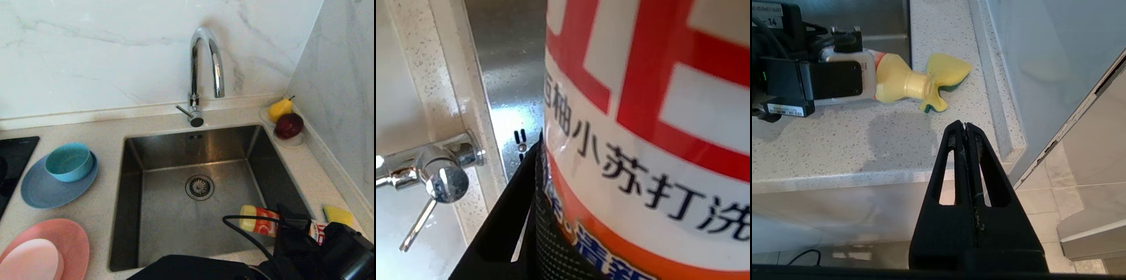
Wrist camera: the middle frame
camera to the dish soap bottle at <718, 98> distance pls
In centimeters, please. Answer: 4.5 cm
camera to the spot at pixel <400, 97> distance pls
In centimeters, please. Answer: 50.8 cm
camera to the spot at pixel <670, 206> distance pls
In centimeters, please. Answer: 5.4 cm
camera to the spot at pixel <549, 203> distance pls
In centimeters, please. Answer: 7.5 cm
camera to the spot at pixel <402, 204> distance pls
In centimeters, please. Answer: 54.7 cm
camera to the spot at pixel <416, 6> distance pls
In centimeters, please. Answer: 48.2 cm
